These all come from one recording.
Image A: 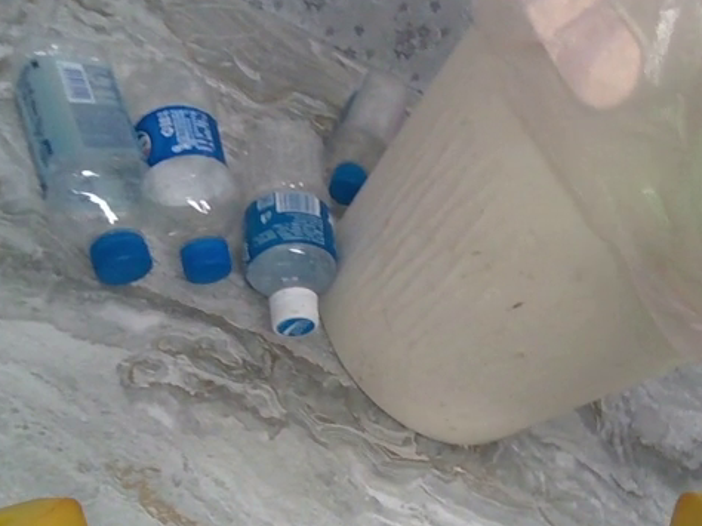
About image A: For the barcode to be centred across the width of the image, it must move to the right.
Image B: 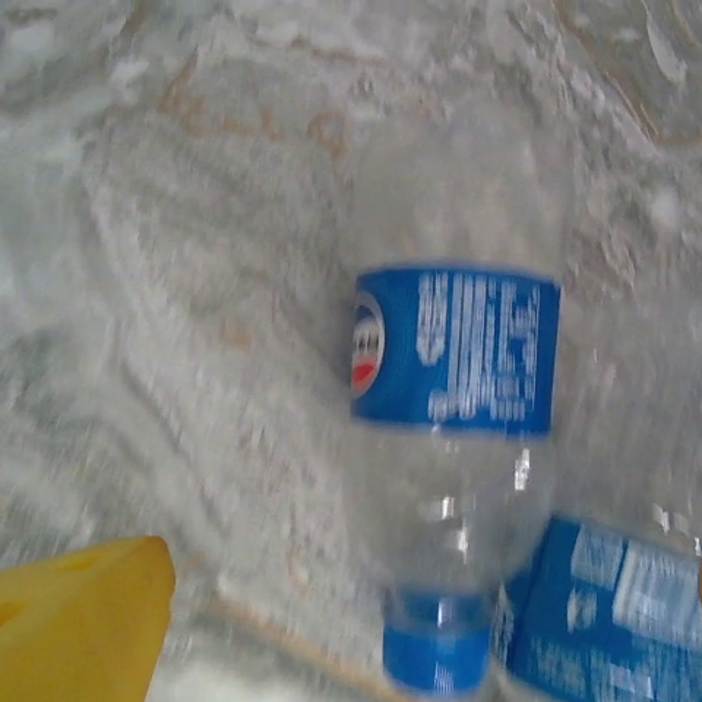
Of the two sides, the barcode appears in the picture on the right.
